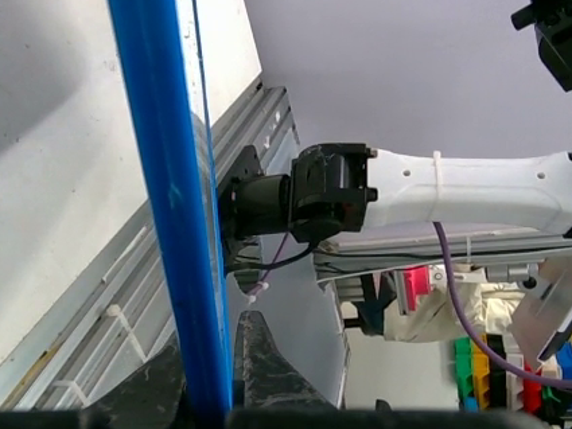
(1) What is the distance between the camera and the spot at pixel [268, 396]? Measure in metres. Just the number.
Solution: 0.083
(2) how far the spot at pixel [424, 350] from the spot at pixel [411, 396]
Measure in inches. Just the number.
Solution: 10.5
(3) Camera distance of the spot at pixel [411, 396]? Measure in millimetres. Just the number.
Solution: 2753
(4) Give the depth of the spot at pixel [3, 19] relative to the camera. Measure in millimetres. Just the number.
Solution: 296
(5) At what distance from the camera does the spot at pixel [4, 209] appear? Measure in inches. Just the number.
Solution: 11.0
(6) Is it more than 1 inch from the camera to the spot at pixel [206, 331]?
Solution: yes
